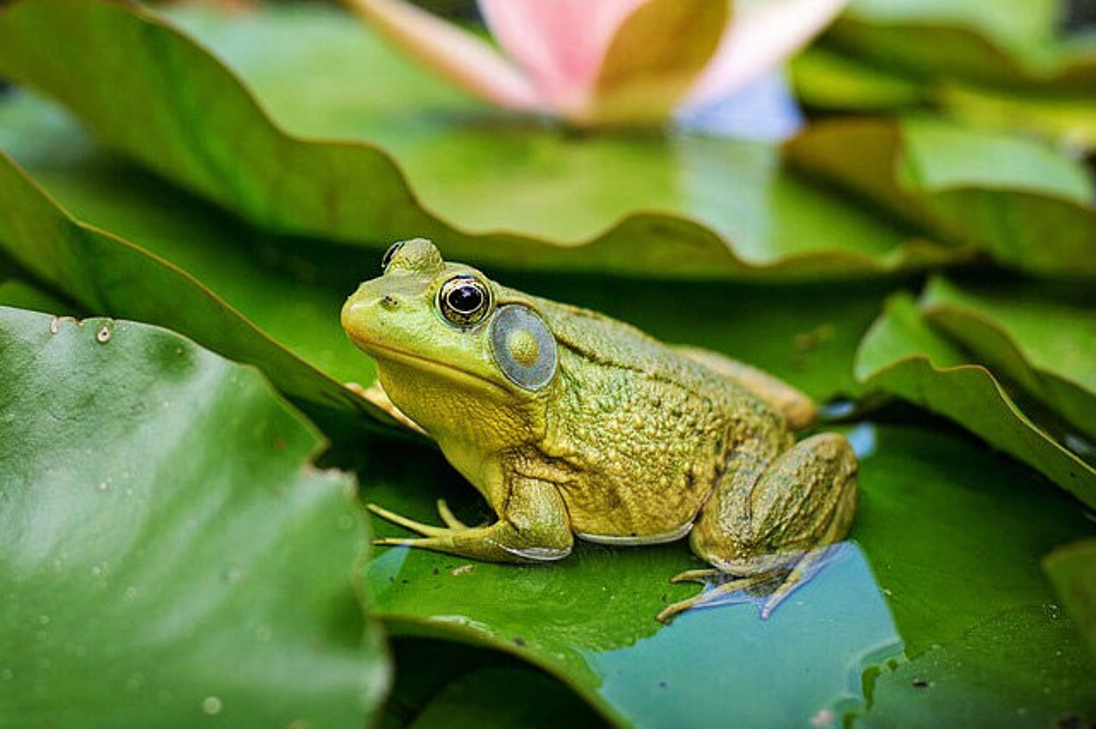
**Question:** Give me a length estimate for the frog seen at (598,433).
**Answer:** A ruler laid along the frog seen at (598,433) would read about 3.2 inches.

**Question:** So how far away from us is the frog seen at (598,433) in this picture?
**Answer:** The frog seen at (598,433) appears at a camera distance of 9.1 inches.

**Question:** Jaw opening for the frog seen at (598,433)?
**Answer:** The frog seen at (598,433) measures 1.5 inches across.

